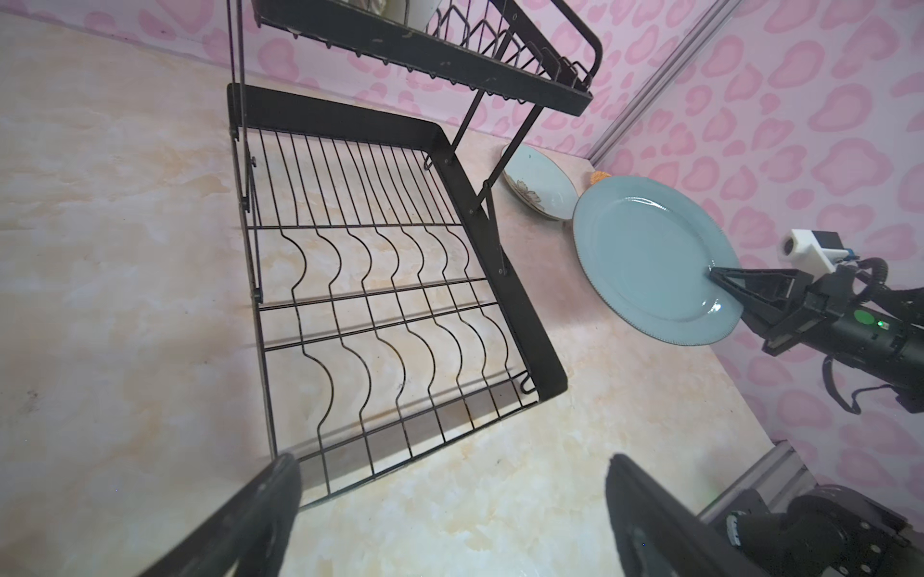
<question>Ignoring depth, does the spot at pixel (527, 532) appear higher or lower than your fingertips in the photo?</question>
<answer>Lower.</answer>
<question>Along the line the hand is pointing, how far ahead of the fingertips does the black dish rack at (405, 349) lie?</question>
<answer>23.2 cm.</answer>
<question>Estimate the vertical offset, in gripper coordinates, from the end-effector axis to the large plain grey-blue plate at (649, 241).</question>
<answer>Down: 4.6 cm.</answer>
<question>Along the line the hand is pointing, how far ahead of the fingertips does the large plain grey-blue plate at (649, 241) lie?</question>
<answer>32.5 cm.</answer>
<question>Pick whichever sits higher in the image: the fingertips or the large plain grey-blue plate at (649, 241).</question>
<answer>The large plain grey-blue plate at (649, 241).</answer>
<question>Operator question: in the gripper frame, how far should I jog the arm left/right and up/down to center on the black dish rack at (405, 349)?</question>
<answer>Left: 4.5 cm / down: 13.1 cm.</answer>
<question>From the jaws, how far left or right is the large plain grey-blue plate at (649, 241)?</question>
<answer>Right: 25.9 cm.</answer>
